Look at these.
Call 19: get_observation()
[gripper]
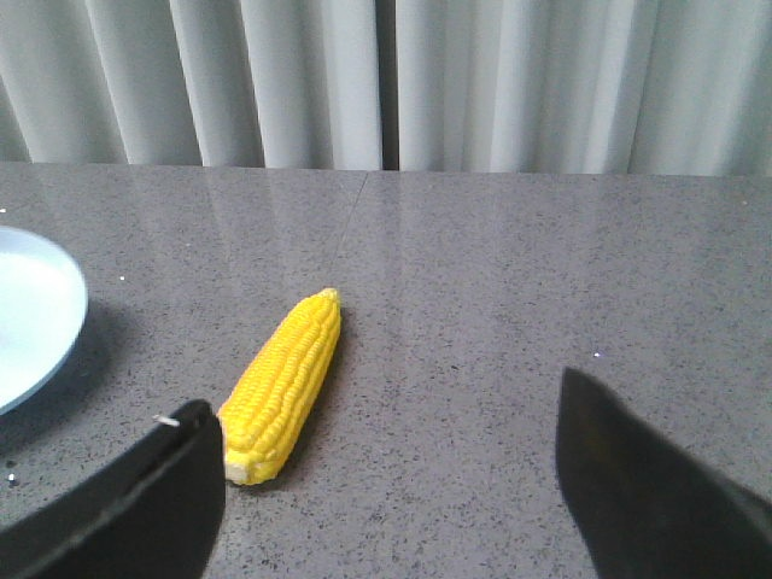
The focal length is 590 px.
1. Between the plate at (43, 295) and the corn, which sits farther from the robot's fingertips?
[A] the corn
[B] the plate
[B] the plate
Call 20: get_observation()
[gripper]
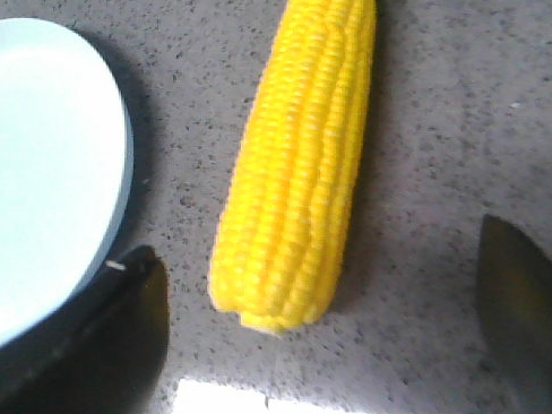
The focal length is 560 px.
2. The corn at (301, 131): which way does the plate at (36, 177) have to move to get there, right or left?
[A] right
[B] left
[A] right
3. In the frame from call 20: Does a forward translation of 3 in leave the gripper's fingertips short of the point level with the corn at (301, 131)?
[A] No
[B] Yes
[B] Yes
